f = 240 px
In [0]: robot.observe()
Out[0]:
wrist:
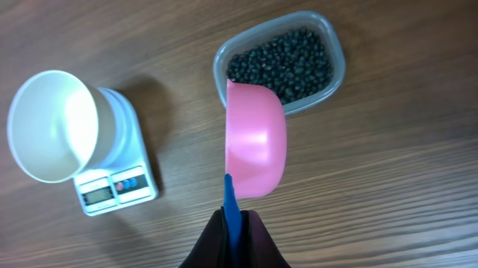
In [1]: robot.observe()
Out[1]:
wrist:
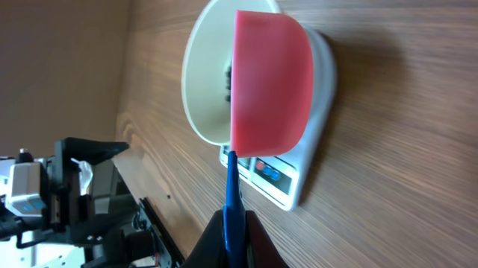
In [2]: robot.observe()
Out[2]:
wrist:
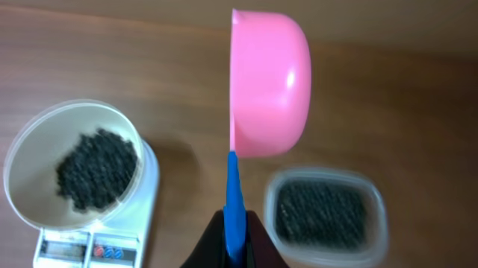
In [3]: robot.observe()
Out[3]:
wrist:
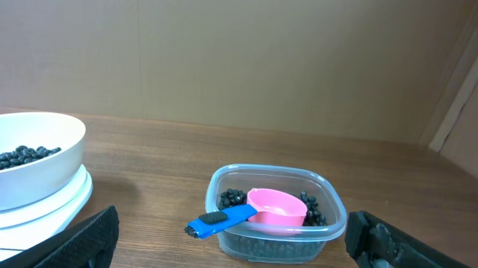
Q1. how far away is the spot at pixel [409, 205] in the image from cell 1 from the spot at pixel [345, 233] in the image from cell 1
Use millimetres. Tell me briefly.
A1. About 72 millimetres.

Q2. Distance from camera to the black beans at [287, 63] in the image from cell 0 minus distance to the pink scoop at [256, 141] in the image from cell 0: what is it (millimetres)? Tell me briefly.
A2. Looks like 207 millimetres.

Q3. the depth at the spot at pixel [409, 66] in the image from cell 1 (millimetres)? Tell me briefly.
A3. 216 millimetres.

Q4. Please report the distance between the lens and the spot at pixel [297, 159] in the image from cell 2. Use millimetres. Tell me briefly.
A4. Roughly 420 millimetres from the viewpoint.

